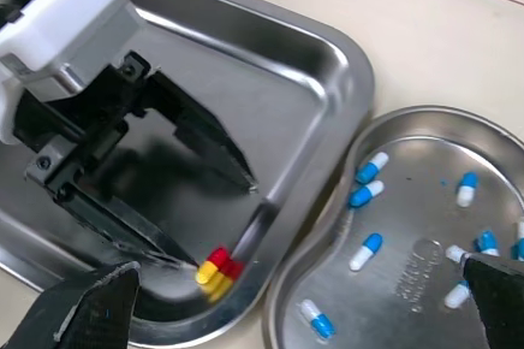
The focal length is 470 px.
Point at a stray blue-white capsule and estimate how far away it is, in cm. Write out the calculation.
Location: (314, 317)
Opposite edges: (303, 302), (331, 335)
Size in the image = √((331 - 303)² + (335 - 302)²) = 43 px
Actual size ≈ 2.0 cm
Distance = focal length × actual size / size in the image = 470 × 2.0 / 43 = 21.9 cm
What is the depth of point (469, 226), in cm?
23.9
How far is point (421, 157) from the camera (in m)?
0.253
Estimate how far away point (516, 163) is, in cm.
23.7
